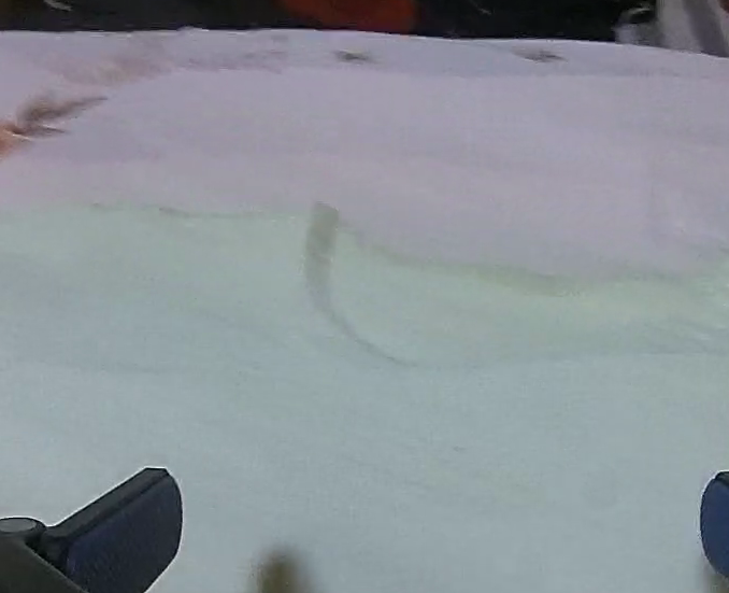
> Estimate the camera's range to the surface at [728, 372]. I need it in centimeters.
22.3 cm or so.
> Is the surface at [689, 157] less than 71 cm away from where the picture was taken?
yep
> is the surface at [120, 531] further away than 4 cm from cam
yep
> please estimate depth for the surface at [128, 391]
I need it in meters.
Somewhere near 0.237 m.
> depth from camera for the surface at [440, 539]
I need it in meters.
0.190 m.
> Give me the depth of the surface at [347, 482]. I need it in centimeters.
Somewhere near 20.6 cm.
